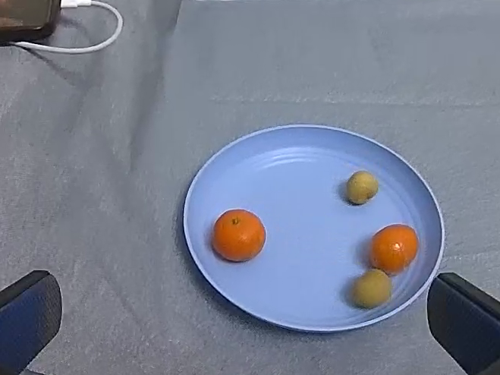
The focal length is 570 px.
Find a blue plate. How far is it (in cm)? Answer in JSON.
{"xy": [256, 302], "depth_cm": 39.1}
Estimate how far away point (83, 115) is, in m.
0.401
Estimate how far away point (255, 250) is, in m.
0.410
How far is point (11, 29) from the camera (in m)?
0.356
